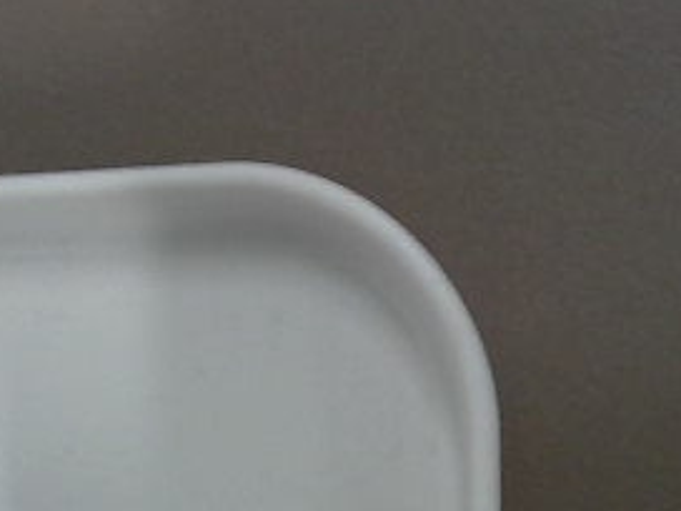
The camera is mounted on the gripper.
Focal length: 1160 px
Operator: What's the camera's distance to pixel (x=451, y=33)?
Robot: 0.196 m
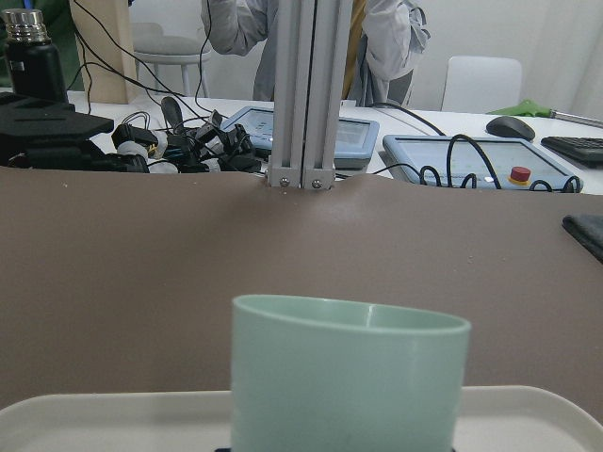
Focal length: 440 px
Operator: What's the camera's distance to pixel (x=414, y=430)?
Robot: 0.129 m
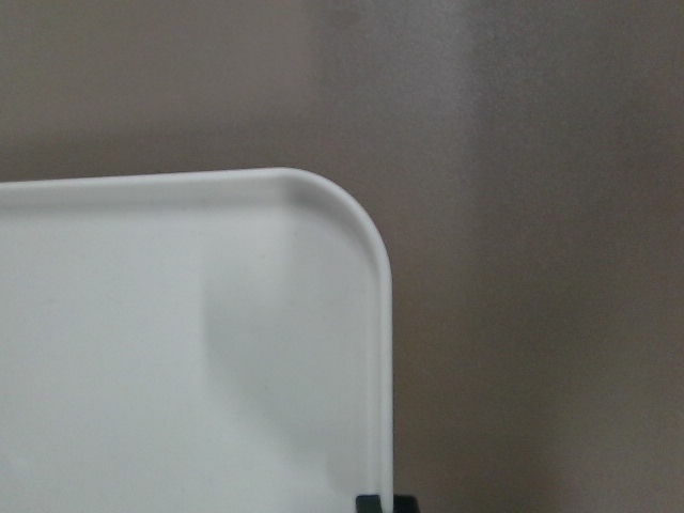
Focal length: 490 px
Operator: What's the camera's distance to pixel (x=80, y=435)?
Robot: 0.209 m
